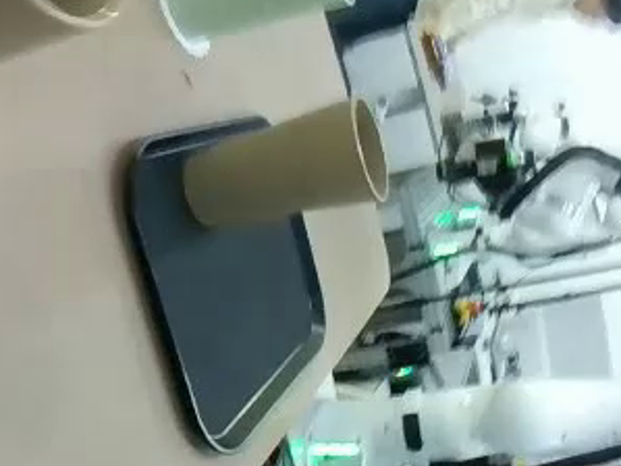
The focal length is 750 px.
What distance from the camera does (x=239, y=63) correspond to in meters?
0.833

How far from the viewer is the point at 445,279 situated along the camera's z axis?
8.506 ft

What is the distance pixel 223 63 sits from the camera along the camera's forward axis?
0.780m

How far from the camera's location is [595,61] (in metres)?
3.432

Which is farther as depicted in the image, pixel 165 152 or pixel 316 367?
pixel 316 367

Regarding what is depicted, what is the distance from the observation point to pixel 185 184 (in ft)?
2.024

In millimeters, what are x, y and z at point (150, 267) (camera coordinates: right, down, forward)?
(-113, 24, 527)

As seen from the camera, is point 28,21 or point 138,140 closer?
point 28,21

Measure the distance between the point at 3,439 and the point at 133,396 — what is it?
13.7 cm

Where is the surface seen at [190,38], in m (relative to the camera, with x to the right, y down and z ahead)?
(-0.112, -0.189, 0.707)

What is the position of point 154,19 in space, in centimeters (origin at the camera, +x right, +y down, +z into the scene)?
(-13.5, -19.3, 65.0)

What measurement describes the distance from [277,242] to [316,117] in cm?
24.7

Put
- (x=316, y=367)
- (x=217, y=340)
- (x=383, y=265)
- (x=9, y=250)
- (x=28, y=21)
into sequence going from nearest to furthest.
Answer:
(x=28, y=21), (x=9, y=250), (x=217, y=340), (x=316, y=367), (x=383, y=265)

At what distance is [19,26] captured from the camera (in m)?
0.237

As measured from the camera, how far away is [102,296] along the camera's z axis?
0.487 m

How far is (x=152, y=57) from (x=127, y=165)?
12.8 cm

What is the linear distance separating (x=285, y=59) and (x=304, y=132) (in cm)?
45.1

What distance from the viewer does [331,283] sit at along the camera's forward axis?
979 millimetres

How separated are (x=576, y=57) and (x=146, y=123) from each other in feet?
10.745

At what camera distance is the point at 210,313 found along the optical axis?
0.624m

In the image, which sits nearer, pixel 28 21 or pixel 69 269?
pixel 28 21

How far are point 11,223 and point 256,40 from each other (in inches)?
21.54

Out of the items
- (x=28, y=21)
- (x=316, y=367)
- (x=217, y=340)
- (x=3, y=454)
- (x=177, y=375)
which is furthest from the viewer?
(x=316, y=367)
